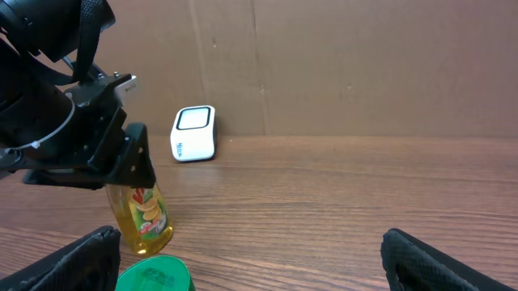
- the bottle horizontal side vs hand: Left
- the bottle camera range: 12.1 inches
